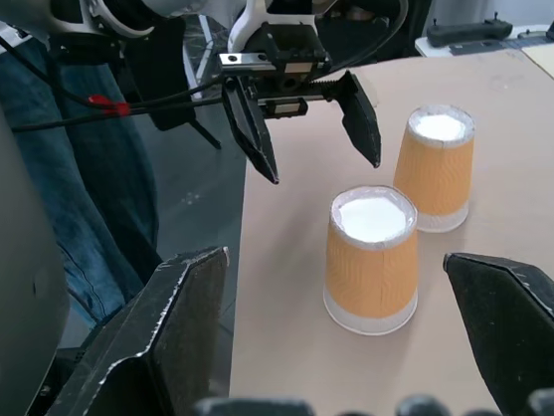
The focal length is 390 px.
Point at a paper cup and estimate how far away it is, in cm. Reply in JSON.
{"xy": [371, 243], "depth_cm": 22.4}
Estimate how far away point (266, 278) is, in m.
0.320
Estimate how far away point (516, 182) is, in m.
0.377
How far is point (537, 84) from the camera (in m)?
0.511
